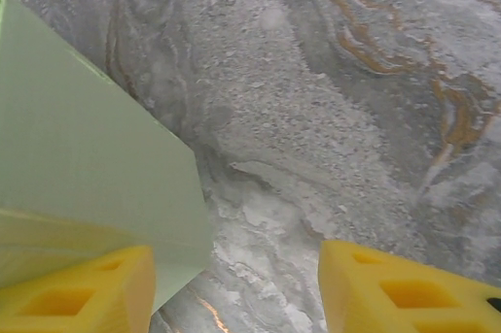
The straight-line distance between the gripper tips and the pale green paper box seen at (48, 172) is 4.8 cm.
